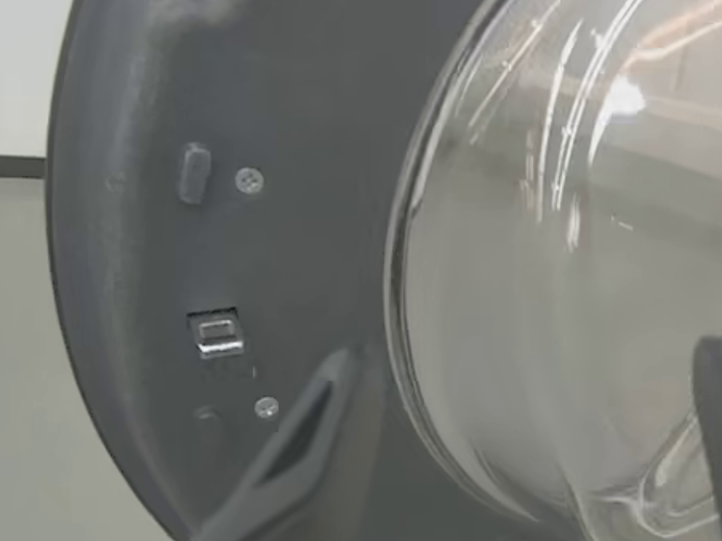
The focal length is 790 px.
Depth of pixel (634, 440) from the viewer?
24.1 cm

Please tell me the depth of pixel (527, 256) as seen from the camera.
23.1 cm

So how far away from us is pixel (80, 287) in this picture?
21.9 cm

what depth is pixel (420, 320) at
25.0 cm

